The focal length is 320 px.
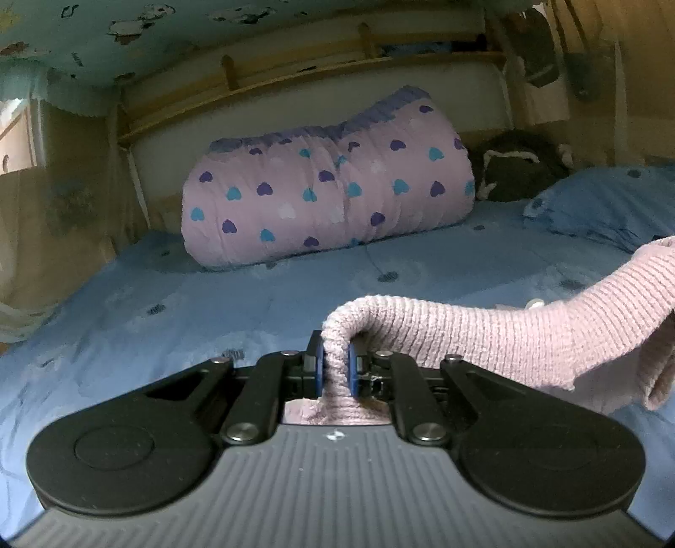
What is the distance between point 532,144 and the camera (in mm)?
1042

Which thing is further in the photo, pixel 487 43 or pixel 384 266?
pixel 487 43

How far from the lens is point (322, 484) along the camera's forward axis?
0.151 ft

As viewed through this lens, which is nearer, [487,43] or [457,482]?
[457,482]

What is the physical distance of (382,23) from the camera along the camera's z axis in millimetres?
1090

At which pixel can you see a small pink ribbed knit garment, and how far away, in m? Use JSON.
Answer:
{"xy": [484, 337], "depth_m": 0.151}

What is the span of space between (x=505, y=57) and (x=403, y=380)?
5.074ft

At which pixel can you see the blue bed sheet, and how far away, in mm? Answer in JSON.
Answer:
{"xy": [168, 303], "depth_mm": 755}

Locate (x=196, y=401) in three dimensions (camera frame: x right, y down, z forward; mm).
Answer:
(-35, 34, 68)

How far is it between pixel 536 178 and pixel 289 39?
3.847 ft

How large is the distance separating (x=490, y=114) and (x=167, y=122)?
1504 millimetres

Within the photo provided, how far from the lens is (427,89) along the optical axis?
3.996ft

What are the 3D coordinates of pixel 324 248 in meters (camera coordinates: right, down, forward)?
(-0.037, -0.044, 0.881)

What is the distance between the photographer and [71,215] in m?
0.88

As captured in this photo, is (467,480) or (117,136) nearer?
(467,480)

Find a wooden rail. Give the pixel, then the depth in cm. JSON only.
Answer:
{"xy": [295, 75], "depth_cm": 108.1}

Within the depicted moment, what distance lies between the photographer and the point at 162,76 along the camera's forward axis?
1153 millimetres

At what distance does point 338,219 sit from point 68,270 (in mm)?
1005

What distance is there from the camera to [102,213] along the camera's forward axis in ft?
3.54

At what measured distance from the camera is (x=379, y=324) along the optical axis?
0.14 meters

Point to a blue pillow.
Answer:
(612, 202)
